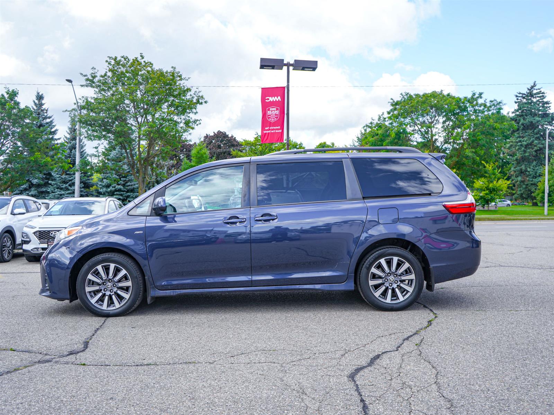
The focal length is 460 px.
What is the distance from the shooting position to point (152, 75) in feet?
85.8

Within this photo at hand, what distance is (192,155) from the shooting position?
202 ft

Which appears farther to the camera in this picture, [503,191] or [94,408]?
[503,191]

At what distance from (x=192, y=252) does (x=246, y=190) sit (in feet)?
3.15

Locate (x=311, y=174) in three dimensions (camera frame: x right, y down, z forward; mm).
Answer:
(412, -404, 5586)

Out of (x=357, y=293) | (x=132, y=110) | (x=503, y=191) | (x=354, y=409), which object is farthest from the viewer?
(x=503, y=191)

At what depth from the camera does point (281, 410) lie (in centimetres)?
294

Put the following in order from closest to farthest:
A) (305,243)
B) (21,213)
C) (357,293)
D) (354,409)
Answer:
(354,409), (305,243), (357,293), (21,213)

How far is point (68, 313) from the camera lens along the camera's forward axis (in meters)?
5.61

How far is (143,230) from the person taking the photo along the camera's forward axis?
209 inches

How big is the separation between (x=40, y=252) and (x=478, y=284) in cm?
899

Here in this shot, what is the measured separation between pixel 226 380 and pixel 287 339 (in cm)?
111

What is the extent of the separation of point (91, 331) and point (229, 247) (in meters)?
1.68

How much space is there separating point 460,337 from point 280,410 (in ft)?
7.61

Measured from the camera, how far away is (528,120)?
72438 millimetres

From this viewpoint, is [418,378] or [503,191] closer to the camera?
[418,378]

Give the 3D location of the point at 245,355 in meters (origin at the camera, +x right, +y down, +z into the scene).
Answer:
(-0.27, 1.28, 4.00)

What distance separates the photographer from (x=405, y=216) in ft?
17.9

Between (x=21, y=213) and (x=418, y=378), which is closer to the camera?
(x=418, y=378)

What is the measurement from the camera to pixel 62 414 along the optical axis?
9.55 ft

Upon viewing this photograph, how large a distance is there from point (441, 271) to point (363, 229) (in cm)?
106

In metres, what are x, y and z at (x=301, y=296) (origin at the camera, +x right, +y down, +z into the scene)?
(0.34, 1.23, 6.38)

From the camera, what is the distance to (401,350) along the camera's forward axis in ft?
13.4
